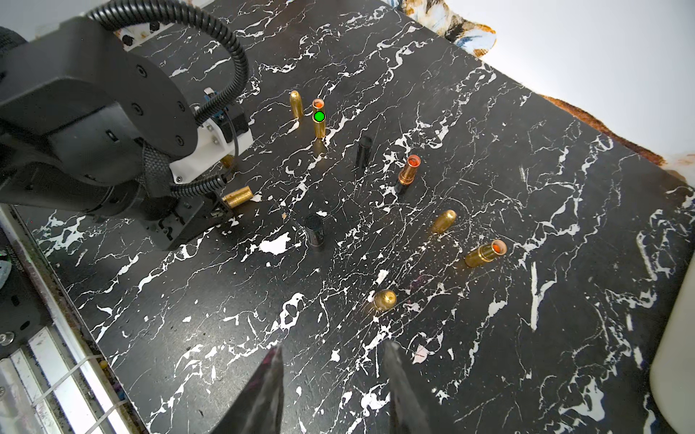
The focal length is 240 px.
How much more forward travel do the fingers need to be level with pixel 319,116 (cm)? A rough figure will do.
About 31 cm.
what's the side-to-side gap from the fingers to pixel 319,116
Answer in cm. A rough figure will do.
Left by 3 cm.
